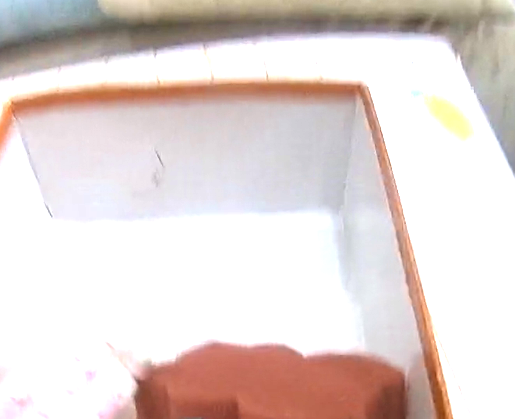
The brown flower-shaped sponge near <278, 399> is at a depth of 0.224 m.
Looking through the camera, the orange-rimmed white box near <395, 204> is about 0.267 m away.
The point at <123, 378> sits 0.245 m from the camera.
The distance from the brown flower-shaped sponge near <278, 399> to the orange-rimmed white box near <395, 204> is 0.105 m.
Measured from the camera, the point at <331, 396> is 0.225 m away.
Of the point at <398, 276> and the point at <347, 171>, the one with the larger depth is the point at <347, 171>.
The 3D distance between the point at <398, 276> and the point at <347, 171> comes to 0.133 m.
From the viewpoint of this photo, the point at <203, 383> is 0.237 m away.
